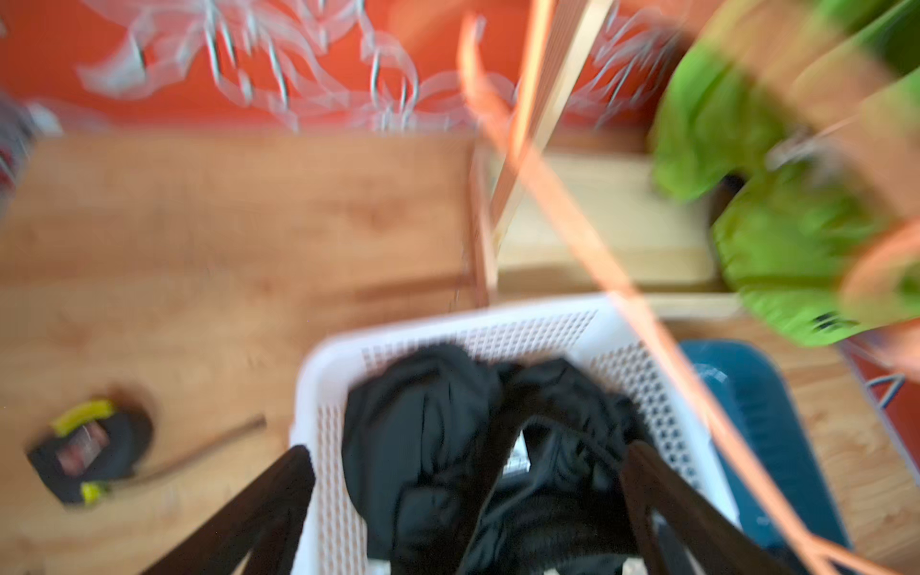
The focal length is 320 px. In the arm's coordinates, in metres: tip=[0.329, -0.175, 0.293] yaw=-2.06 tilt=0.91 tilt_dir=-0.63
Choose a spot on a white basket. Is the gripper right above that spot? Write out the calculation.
White basket: pixel (319, 379)
Spot straight below the gripper: (423, 443)
Gap right in the image ~ -0.091 m
Gap up in the image ~ 0.047 m
Image right, in the arm's axes = (cos(yaw), sin(yaw)) = (cos(-2.06), sin(-2.06)) = (-0.470, -0.883)
Image up, in the arm's axes = (-sin(yaw), cos(yaw)) = (0.883, -0.470)
Move = gap right * image right + gap up * image up = -0.091 * (-0.470, -0.883) + 0.047 * (0.883, -0.470) = (0.084, 0.058) m
New position = tip + move = (0.329, -0.175) + (0.084, 0.058) = (0.413, -0.117) m
Length of the move = sqrt(0.084**2 + 0.058**2) = 0.102 m
Lined up (within 0.02 m)? 0.102 >= 0.02, so no
